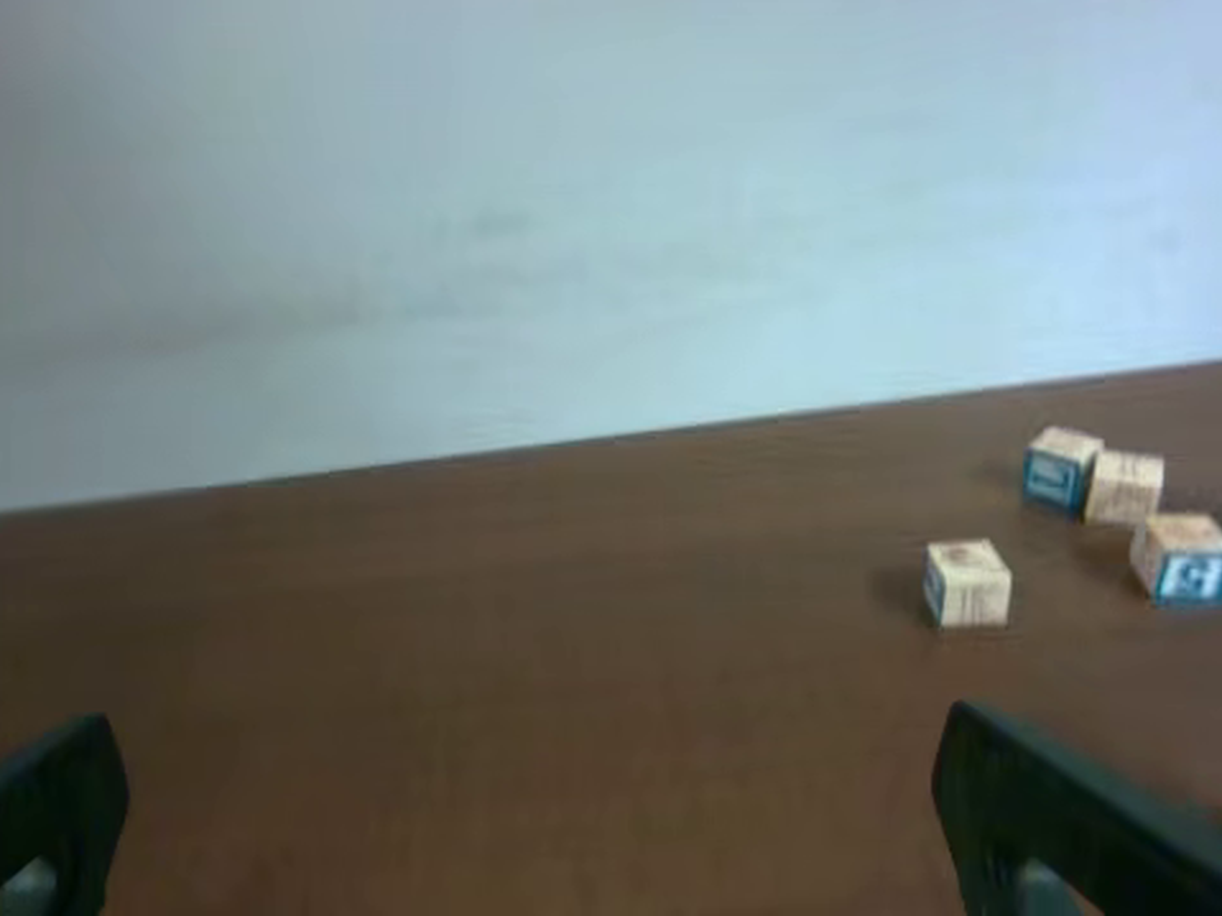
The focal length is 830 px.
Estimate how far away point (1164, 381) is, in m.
0.59
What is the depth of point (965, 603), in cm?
40.1
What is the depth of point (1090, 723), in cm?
35.1
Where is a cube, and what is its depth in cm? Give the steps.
Position in the image: (968, 572)
Edges: (968, 542), (968, 626)
Size in the image = 626 - 542 = 84 px
True size ~ 4.2 cm
Distance = focal length * true size / size in the image = 830 * 4.2 / 84 = 41.5 cm
